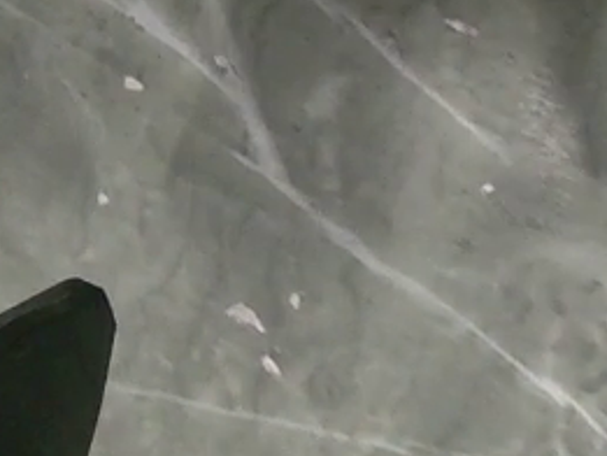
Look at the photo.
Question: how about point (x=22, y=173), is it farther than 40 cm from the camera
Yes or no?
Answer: No.

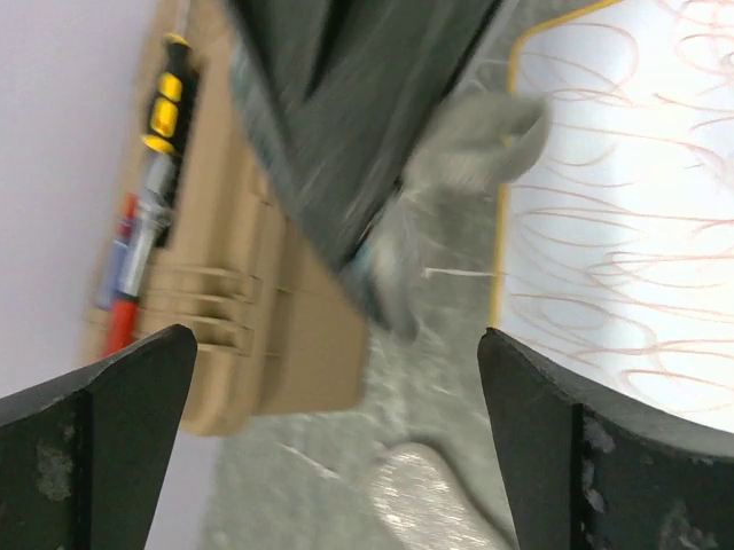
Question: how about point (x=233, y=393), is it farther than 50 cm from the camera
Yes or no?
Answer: No.

